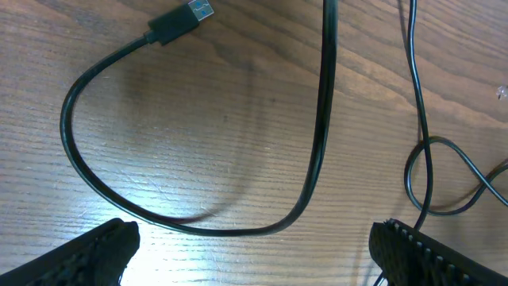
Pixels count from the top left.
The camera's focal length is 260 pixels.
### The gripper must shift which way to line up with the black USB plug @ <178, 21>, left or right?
left

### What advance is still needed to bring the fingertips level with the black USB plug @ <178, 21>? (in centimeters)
10.4

